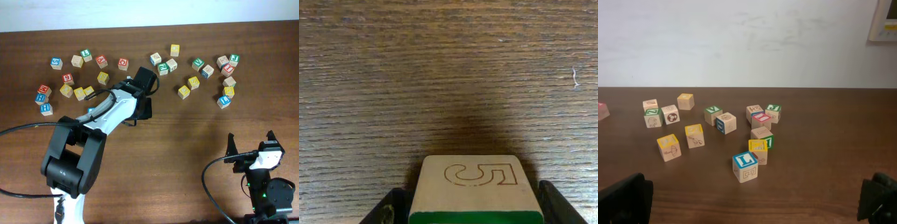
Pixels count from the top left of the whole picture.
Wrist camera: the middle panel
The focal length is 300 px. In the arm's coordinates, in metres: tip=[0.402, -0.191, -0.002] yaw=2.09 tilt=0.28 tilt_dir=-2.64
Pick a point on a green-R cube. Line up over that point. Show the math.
Green-R cube: at (475, 180)
Going straight down, the gripper lands at: (460, 203)
Gap right in the image: about 0.004 m
Gap up in the image: about 0.013 m
Image right, in the arm's axes = (cos(yaw), sin(yaw)) = (cos(2.09), sin(2.09)) = (-0.496, 0.868)
Image up, in the arm's axes = (-sin(yaw), cos(yaw)) = (-0.868, -0.496)
Move = gap right * image right + gap up * image up = 0.004 * (-0.496, 0.868) + 0.013 * (-0.868, -0.496) = (-0.013, -0.003) m
Goal = tip + move = (0.402, -0.191) + (-0.013, -0.003) = (0.389, -0.194) m
Length of the move = sqrt((-0.013)^2 + (-0.003)^2) = 0.013 m
Already lined up (within 0.02 m)? 0.013 < 0.02, so yes
